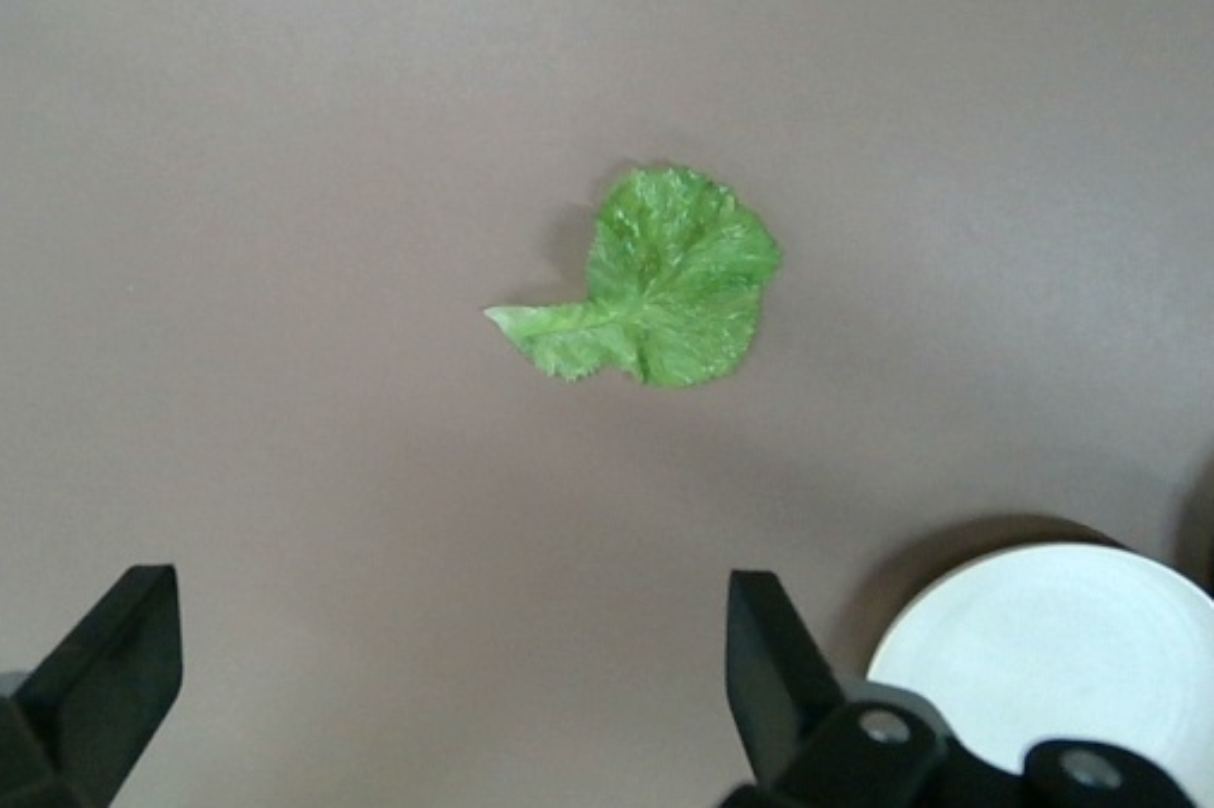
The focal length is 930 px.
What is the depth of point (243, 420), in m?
0.59
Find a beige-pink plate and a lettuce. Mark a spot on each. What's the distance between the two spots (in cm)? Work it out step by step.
Beige-pink plate: at (1068, 670), depth ≈ 56.2 cm
Lettuce: at (660, 284), depth ≈ 54.1 cm
Difference in the image plane ≈ 34.6 cm
Depth difference = 56.2 - 54.1 = 2.1 cm
Straight-line distance = √(difference in the image plane² + depth difference²) = √(34.6² + 2.1²) = 34.7 cm
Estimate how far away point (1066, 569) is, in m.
0.55
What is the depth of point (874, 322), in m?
0.55
